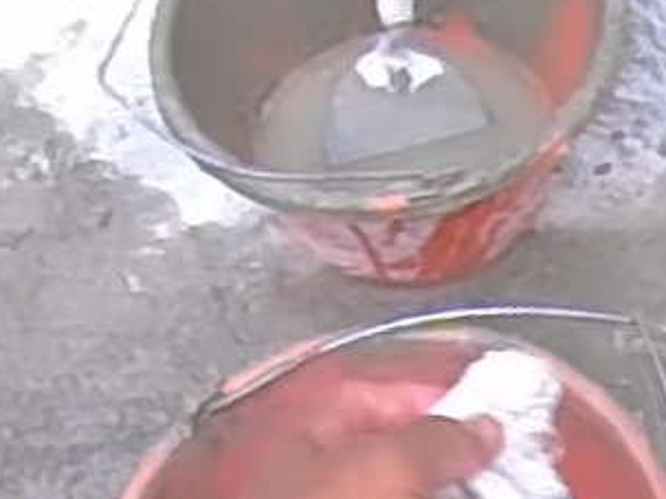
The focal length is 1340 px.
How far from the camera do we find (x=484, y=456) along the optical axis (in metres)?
0.42

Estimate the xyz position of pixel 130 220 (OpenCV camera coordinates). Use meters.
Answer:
(-0.128, -0.017, 0.884)

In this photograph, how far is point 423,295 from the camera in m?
0.80

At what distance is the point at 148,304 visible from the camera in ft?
2.75

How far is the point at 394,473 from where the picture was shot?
38.0 centimetres

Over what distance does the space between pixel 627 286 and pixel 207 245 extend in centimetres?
26.5

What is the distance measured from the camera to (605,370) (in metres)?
0.75

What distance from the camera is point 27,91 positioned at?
3.187 ft

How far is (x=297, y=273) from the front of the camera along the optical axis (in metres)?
0.83

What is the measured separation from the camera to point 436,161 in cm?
81.7

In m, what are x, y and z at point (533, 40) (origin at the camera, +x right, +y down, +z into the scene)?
(0.121, -0.126, 0.810)

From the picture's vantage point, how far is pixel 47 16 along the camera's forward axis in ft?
3.31

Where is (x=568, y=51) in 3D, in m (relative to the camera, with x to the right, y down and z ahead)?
(0.137, -0.115, 0.779)
